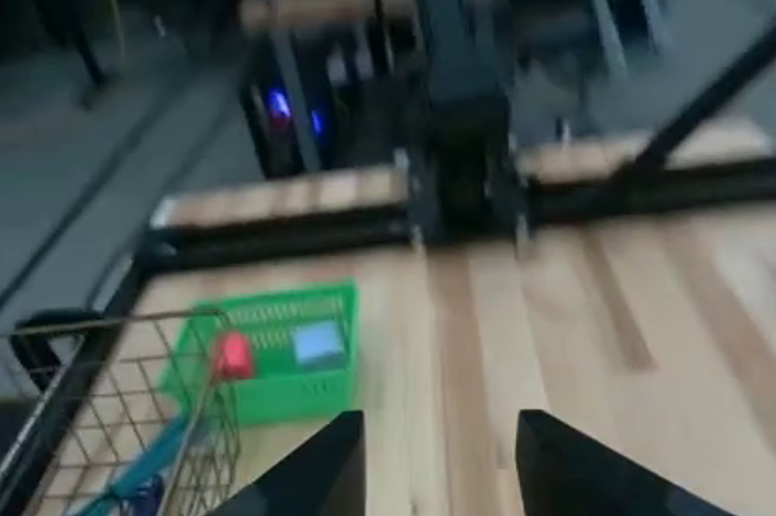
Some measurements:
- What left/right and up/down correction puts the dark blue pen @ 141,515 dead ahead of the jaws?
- 7.2 inches left, 7.9 inches down
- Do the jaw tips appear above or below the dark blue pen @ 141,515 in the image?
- above
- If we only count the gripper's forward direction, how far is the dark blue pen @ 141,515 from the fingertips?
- 9.7 inches
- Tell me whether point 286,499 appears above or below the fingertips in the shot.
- below
